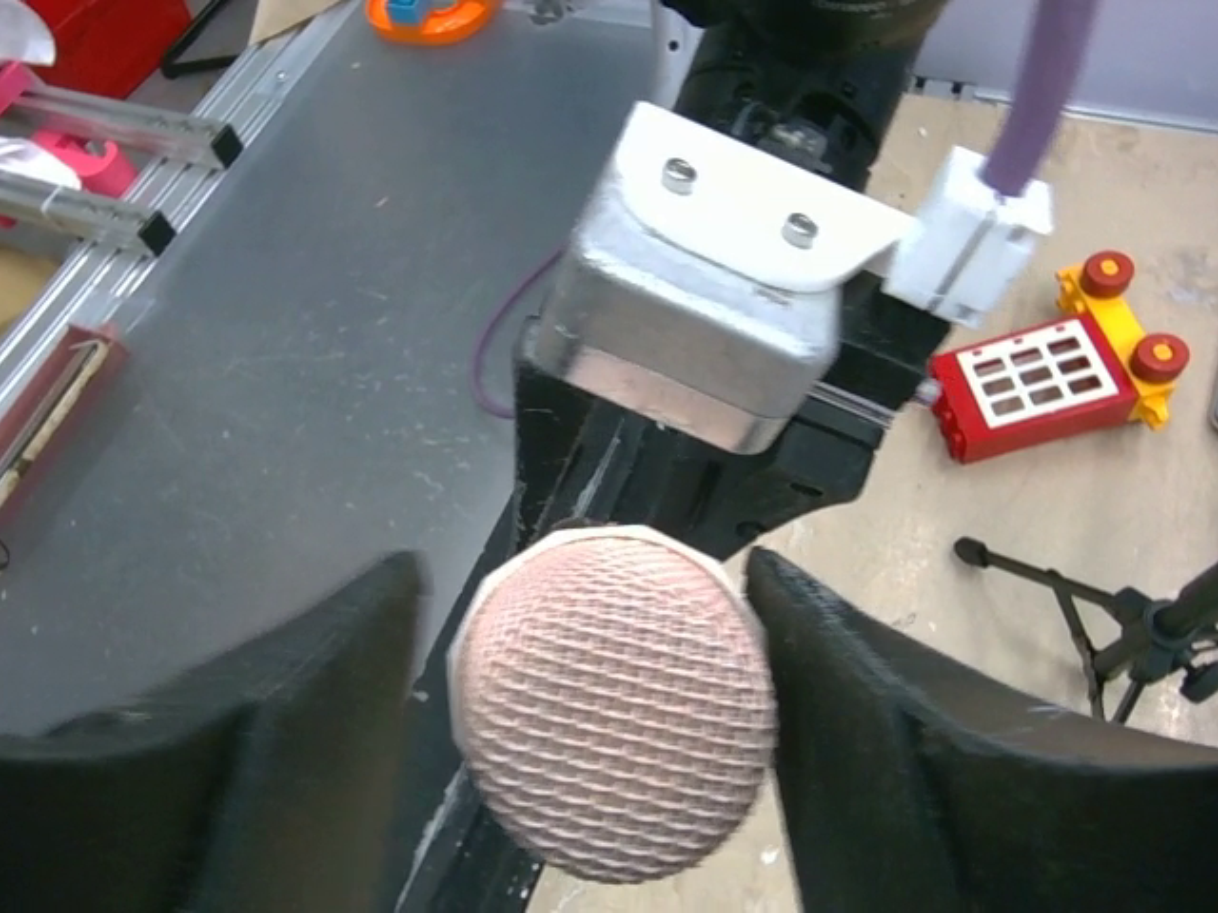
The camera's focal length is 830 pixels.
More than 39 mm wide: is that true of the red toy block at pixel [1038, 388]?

yes

